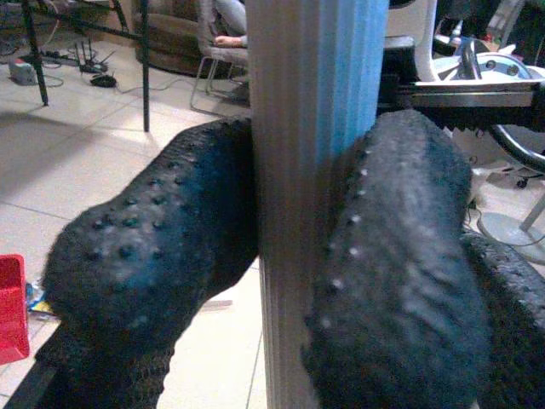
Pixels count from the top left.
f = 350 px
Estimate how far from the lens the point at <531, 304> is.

Estimated at 3 in.

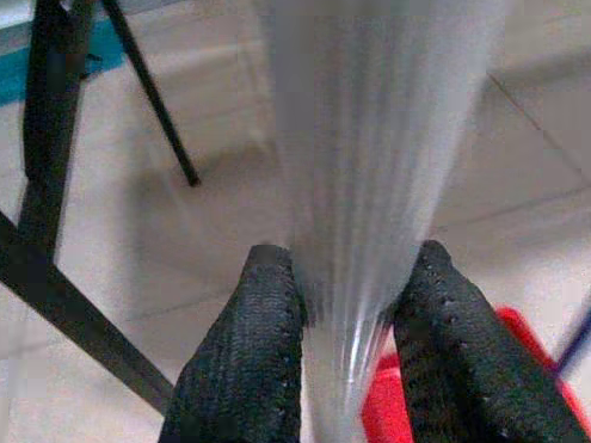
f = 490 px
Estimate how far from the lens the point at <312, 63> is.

Estimated at 3 in.

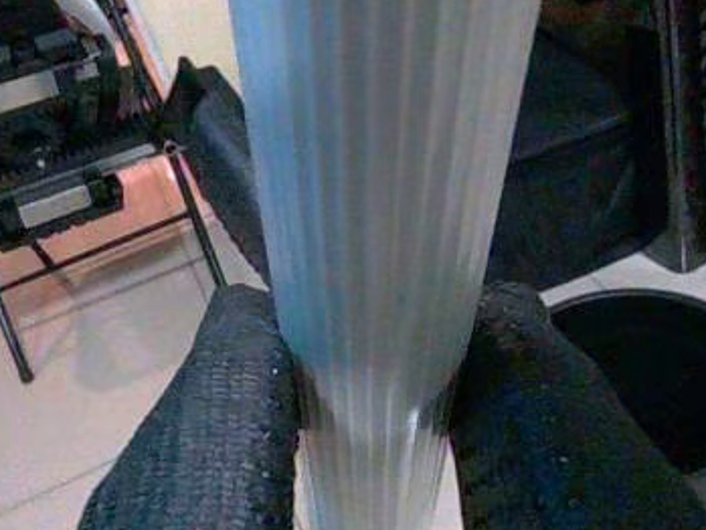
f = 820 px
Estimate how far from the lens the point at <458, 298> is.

Estimated at 3 in.

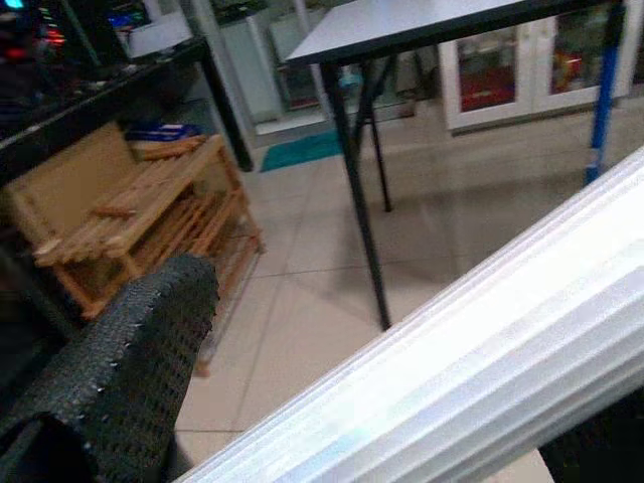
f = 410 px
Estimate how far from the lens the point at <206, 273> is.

Estimated at 4 in.

